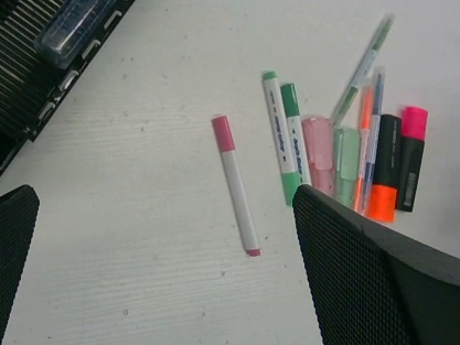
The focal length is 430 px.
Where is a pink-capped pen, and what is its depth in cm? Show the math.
Pixel: (237, 184)
Opposite edges: (218, 116), (253, 256)
Span in the image = sqrt((253 - 218)^2 + (256 - 116)^2) = 144 px
Physical span: about 12.3 cm
Distance = focal length * physical span / span in the image = 430 * 12.3 / 144 = 36.7 cm
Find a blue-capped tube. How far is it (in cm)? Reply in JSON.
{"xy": [88, 1], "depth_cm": 31.0}
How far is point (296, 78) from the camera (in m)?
0.404
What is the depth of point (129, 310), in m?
0.334
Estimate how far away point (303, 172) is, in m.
0.386
